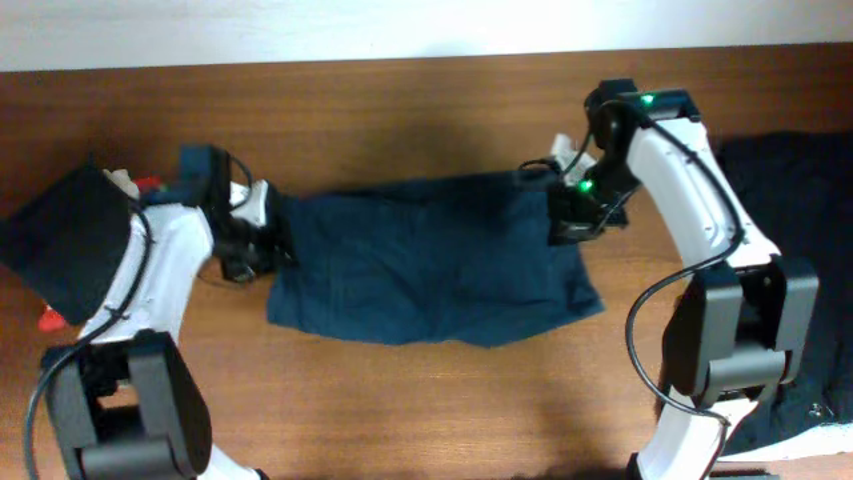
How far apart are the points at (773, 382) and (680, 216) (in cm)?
16.0
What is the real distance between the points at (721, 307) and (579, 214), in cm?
29.3
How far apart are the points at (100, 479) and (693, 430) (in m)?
0.511
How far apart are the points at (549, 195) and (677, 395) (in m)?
0.289
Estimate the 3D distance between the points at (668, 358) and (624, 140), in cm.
22.3
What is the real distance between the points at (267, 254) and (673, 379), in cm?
49.2
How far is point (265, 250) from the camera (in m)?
0.768
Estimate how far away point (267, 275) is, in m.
0.793
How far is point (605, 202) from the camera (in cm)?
72.4
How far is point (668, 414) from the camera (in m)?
0.618
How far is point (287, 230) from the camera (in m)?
0.789
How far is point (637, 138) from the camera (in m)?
0.601
